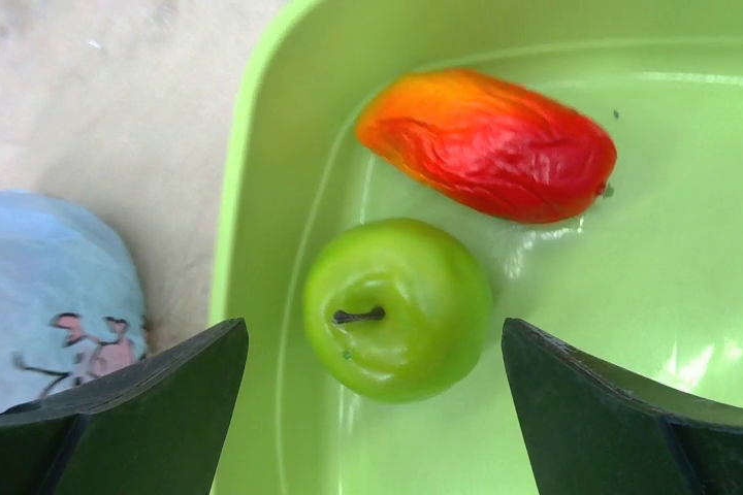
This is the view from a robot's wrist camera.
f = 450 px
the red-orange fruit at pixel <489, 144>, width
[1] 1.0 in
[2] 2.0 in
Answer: 2
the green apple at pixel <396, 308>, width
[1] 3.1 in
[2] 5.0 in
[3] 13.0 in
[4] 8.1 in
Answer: 1
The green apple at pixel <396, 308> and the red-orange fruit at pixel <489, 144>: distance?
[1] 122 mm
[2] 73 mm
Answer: 2
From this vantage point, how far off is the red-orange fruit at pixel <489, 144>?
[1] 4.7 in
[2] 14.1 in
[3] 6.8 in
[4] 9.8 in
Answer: 3
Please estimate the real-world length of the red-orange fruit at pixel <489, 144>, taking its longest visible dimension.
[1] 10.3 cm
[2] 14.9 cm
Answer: 1
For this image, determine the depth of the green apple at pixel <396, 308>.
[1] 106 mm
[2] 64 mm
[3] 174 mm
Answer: 3
